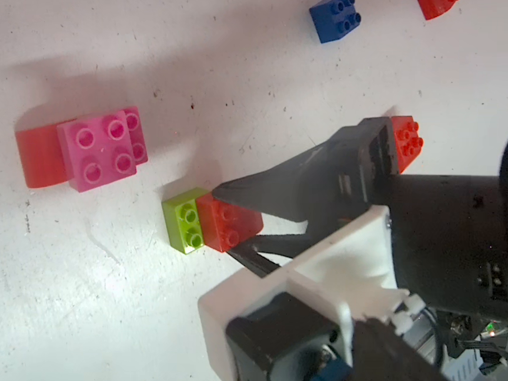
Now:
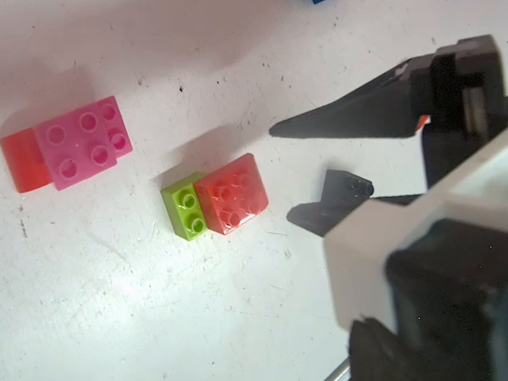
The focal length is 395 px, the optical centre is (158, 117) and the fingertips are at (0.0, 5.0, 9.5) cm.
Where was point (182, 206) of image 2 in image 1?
[183, 220]
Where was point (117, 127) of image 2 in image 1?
[137, 137]
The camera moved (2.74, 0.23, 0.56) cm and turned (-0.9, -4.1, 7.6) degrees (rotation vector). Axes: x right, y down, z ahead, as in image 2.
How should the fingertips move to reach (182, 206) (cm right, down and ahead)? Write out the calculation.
Match in image 1: (183, 220)
Lens distortion: small
Without the rotation = (183, 220) rotated by (0.9, 4.1, -7.6) degrees = (224, 208)
Shift in x = 224 - 182 = 42 px
Pixels from centre = 224 - 158 = 66 px
Depth = (focal length · move right - pixels from centre · move ahead) / shift = (395 · 2.74 - 66 · 0.56) / 42 = (1082.3 - 36.96) / 42 = 1045.34 / 42 = 24.9 cm
Right of the camera ≈ 1.5 cm
Down from the camera ≈ 5.2 cm
Offset = (right, down, depth) - fingertips = (1.5, 5.2, 24.9) - (0.0, 5.0, 9.5) = (1.5, 0.2, 15.4) cm
Between the fingers? no
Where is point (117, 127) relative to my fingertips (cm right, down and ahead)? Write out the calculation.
Match in image 1: (137, 137)
Lens distortion: small
Without the rotation = (137, 137) rotated by (0.9, 4.1, -7.6) degrees = (168, 132)
Shift in x = 168 - 117 = 51 px
Pixels from centre = 168 - 158 = 10 px
Depth = (focal length · move right - pixels from centre · move ahead) / shift = (395 · 2.74 - 10 · 0.56) / 51 = (1082.3 - 5.6) / 51 = 1076.7 / 51 = 21.1 cm
Right of the camera = (x - centre x) · depth / focal length = (117 - 158) · 21.1 / 395 = -2.2 cm
Down from the camera = (y - centre y) · depth / focal length = (127 - 117) · 21.1 / 395 = 0.5 cm
Offset = (right, down, depth) - fingertips = (-2.2, 0.5, 21.1) - (0.0, 5.0, 9.5) = (-2.2, -4.5, 11.6) cm
Between the fingers? no
